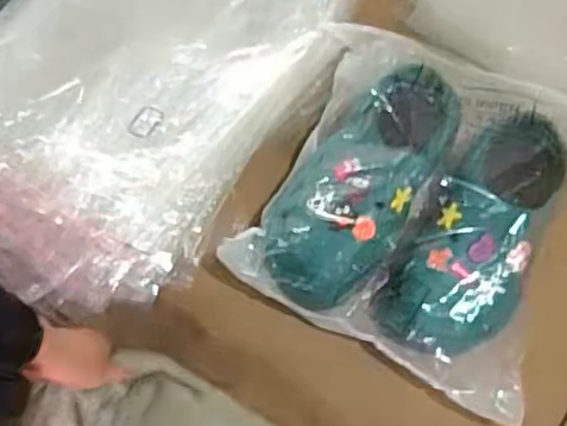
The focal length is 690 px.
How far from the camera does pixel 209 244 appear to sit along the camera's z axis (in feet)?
2.291

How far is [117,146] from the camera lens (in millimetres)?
674

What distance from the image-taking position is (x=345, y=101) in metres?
0.698

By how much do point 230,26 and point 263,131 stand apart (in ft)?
0.440

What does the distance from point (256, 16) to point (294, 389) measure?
0.391 metres

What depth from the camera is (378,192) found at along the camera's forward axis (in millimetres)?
631

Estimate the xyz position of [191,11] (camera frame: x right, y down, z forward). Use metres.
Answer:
(-0.101, -0.220, 0.752)

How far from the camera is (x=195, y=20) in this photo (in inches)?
29.47

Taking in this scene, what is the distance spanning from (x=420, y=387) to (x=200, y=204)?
0.881 feet

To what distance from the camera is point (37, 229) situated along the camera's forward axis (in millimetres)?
655

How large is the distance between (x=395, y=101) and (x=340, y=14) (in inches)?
5.65

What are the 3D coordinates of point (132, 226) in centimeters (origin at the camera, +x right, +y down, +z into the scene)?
(-14.1, 1.3, 63.5)

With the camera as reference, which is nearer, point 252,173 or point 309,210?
point 309,210

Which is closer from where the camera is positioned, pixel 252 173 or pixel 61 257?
pixel 61 257

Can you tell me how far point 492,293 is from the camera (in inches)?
24.24

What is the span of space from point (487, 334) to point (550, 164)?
0.522 feet

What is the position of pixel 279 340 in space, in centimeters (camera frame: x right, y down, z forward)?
(-0.4, 12.5, 67.5)

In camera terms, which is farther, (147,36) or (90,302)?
(147,36)

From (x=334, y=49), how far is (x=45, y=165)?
322mm

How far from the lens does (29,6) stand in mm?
730

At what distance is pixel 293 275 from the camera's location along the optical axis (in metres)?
0.629
